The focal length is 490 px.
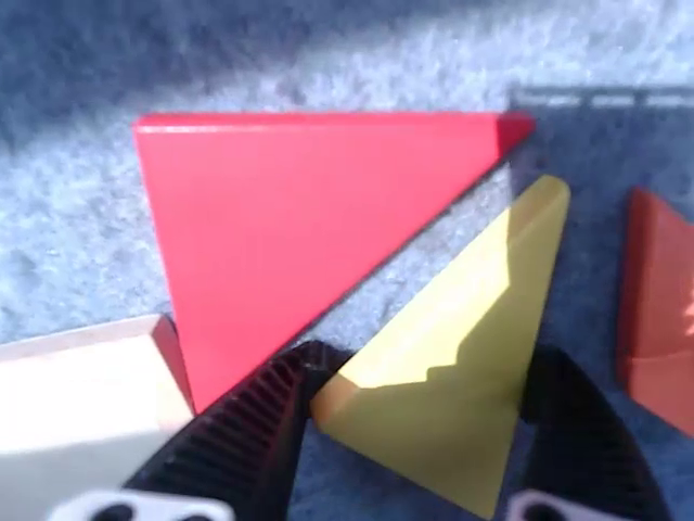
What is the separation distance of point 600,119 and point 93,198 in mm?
100

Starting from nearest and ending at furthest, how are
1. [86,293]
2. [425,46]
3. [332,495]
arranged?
1. [425,46]
2. [86,293]
3. [332,495]

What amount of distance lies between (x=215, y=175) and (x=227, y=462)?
0.050 meters

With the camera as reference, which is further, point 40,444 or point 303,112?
point 40,444

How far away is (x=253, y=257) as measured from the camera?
9.8 centimetres

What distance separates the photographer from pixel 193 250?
0.097 m

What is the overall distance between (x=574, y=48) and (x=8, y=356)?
0.438 feet

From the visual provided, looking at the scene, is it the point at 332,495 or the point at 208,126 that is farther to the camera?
the point at 332,495

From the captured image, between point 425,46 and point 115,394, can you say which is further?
point 115,394

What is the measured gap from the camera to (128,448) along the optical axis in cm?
12.1

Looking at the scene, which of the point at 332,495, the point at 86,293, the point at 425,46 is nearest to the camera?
the point at 425,46

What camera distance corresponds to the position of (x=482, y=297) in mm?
98

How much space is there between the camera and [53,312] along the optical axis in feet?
0.368

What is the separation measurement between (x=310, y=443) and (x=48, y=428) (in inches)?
2.54

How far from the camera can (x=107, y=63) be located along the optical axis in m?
0.088

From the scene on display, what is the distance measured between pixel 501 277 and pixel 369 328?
0.109 feet

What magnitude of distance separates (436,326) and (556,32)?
0.058 meters

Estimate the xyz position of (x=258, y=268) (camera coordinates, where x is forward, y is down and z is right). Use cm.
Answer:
(9.9, 0.2, -2.0)

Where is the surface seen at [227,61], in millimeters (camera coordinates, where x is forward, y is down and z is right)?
(87, -36, -24)

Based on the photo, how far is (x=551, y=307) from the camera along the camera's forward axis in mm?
110

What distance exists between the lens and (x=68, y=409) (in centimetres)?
11.6

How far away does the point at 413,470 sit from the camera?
0.387 ft

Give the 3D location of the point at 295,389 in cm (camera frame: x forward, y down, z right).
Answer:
(10.1, 2.6, -1.3)
